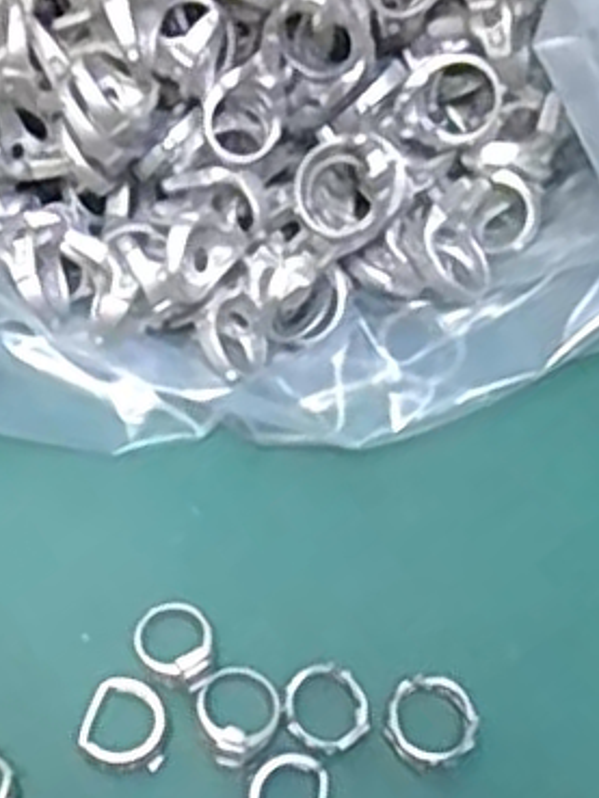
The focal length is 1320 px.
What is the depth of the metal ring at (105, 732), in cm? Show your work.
Edges: (122, 675), (122, 772)
Real span ≈ 2.5 cm
Span in pixels = 772 - 675 = 97 px
Depth = focal length × real span / span in pixels = 1320 × 2.5 / 97 = 34.0 cm
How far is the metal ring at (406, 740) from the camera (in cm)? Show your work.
Edges: (384, 722), (480, 722)
Real span ≈ 2.6 cm
Span in pixels = 480 - 384 = 96 px
Depth = focal length × real span / span in pixels = 1320 × 2.6 / 96 = 35.8 cm
